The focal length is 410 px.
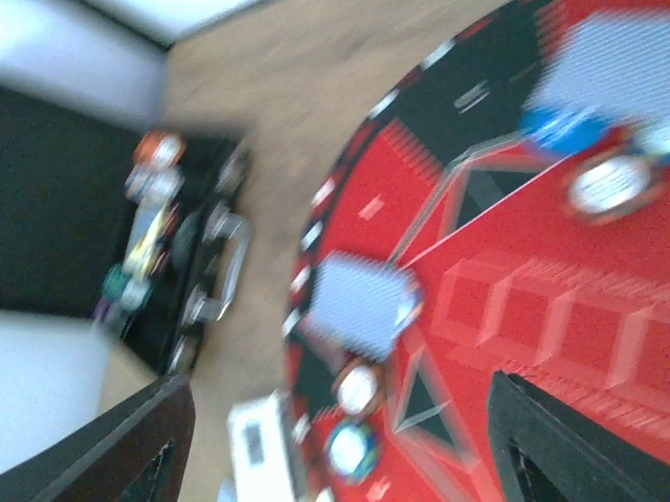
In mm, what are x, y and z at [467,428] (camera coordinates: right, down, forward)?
(89, 118, 269)

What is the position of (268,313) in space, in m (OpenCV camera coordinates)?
(-0.064, 0.062, 0.408)

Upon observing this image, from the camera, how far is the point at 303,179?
405 mm

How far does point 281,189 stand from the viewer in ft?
1.389

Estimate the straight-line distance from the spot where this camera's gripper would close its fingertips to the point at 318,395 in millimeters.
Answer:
271

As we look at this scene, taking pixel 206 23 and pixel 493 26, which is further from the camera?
pixel 206 23

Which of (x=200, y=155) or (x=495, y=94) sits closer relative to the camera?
(x=495, y=94)

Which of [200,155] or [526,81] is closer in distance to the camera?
[526,81]

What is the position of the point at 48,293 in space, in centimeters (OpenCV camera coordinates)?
(-38.5, 5.8, 54.8)

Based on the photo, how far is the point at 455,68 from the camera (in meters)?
0.315

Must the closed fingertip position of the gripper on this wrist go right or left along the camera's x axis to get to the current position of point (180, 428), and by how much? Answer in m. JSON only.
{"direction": "left", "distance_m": 0.035}

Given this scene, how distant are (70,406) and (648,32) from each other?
81.1cm

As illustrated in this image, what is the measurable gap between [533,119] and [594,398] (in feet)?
0.577

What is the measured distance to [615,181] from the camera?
0.225m

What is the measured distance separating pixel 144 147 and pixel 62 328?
31.2cm

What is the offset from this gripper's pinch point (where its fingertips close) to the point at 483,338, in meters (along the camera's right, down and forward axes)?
(0.099, 0.024, 0.176)

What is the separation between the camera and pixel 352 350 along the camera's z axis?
0.329 meters

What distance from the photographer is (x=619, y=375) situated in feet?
0.729

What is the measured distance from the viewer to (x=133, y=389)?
552 mm

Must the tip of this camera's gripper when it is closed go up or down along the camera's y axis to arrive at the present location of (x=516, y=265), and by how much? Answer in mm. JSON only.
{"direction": "up", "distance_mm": 25}

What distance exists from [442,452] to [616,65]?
0.270m

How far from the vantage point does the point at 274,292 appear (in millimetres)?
407

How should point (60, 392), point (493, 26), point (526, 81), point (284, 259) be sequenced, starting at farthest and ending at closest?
point (60, 392) > point (284, 259) > point (493, 26) > point (526, 81)

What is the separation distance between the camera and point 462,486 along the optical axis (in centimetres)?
26.5

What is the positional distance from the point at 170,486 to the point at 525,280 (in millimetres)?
238

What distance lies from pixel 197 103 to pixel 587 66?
18.50 inches

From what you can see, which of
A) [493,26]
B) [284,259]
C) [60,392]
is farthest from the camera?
[60,392]
